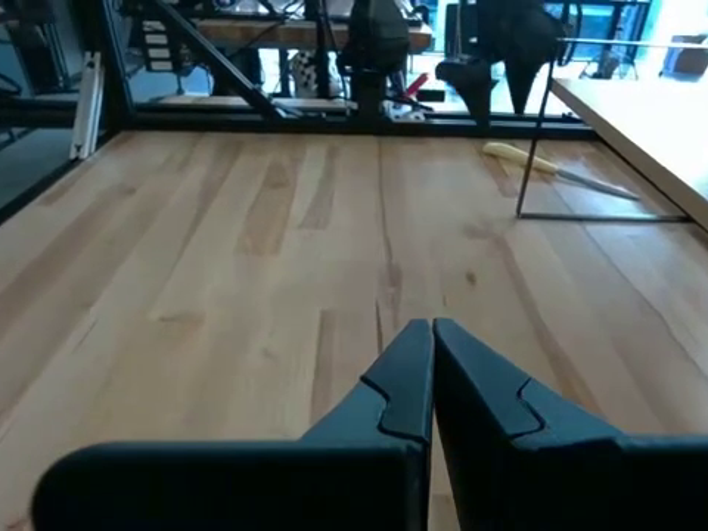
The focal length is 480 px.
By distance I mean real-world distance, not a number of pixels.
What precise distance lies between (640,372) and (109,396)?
0.35m

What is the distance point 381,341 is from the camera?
35.2 cm

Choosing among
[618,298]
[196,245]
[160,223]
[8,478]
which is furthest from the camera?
[160,223]

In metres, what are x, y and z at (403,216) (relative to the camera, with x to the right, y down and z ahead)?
(0.053, -0.053, 0.512)

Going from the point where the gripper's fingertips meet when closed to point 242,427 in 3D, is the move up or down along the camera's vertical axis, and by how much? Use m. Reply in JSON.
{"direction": "down", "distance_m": 0.078}

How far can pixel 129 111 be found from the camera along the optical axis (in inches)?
28.15

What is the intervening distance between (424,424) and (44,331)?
1.246 ft

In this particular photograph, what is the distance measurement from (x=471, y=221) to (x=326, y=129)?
12.47 inches

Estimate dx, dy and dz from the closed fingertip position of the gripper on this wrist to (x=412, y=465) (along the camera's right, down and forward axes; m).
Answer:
(-0.015, -0.003, -0.072)

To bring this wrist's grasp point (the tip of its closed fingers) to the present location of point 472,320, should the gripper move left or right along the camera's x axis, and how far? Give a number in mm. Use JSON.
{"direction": "right", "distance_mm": 73}

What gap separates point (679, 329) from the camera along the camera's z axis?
0.36 m

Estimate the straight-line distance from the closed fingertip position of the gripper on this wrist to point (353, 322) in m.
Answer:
0.26

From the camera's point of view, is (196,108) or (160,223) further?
(196,108)

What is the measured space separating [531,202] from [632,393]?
28.3 centimetres

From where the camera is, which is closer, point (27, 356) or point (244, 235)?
point (27, 356)

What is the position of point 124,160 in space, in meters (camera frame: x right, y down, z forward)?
(-0.290, -0.134, 0.635)

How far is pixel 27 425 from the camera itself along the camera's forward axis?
0.30m

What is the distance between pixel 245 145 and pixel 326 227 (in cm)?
26.2

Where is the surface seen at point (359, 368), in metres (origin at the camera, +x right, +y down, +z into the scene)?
(0.004, 0.070, 0.330)

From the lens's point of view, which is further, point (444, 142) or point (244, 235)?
point (444, 142)

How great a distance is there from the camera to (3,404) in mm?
309

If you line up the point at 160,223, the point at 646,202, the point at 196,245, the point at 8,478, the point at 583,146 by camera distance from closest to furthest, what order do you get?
the point at 8,478
the point at 196,245
the point at 160,223
the point at 646,202
the point at 583,146

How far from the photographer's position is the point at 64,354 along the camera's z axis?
343 mm

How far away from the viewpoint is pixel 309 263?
43.6 cm

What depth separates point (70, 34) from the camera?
2.216ft

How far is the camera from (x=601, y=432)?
2.29 inches

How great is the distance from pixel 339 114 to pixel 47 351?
0.52 meters
